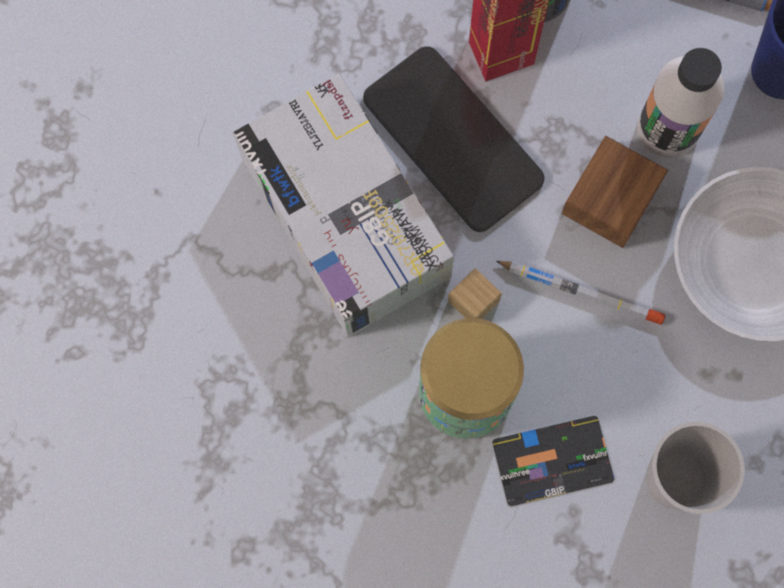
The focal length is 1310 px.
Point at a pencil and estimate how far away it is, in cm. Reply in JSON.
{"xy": [583, 292], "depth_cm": 104.9}
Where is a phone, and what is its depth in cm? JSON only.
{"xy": [453, 138], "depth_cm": 108.2}
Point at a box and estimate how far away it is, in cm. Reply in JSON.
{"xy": [344, 204], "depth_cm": 100.8}
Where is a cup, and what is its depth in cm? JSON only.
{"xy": [695, 468], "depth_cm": 102.0}
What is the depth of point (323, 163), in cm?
101.7
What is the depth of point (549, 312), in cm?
105.4
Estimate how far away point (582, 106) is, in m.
1.096
